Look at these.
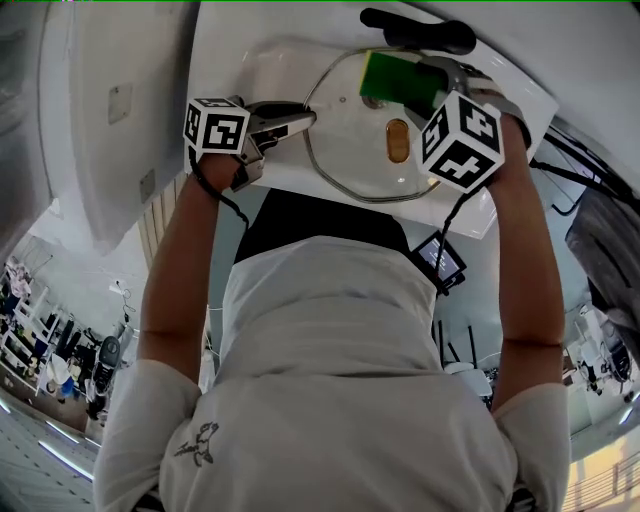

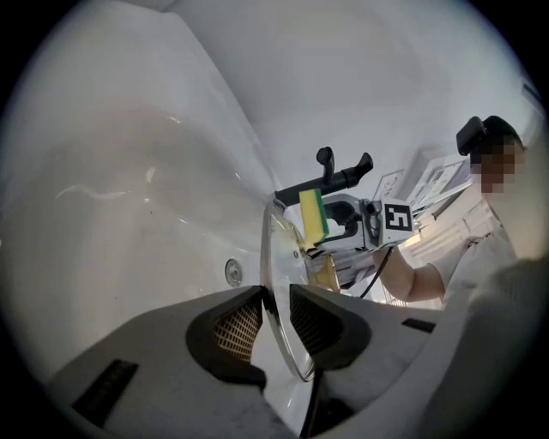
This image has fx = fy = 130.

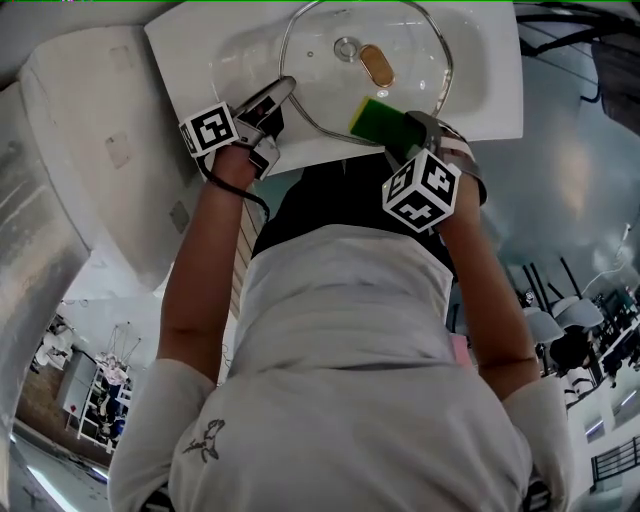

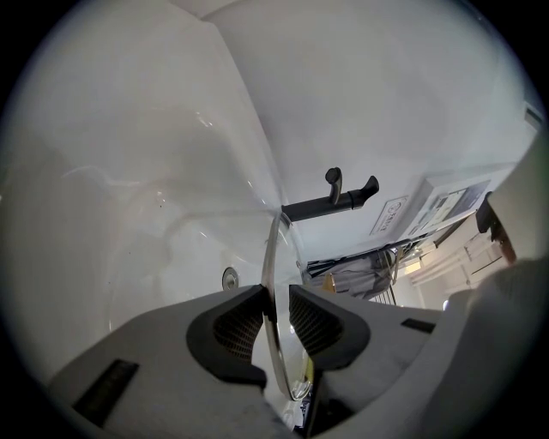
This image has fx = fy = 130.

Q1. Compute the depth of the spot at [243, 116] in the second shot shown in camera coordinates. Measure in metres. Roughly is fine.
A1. 0.17 m

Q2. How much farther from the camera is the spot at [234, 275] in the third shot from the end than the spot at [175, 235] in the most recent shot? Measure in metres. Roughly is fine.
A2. 0.11 m

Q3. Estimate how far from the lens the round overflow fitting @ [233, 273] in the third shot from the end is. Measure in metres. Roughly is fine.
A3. 0.26 m

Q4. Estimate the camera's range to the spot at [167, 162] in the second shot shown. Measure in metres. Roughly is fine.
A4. 0.10 m

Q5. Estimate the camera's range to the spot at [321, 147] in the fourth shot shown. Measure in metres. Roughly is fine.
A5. 0.25 m

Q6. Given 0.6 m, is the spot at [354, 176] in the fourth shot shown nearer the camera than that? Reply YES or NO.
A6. YES

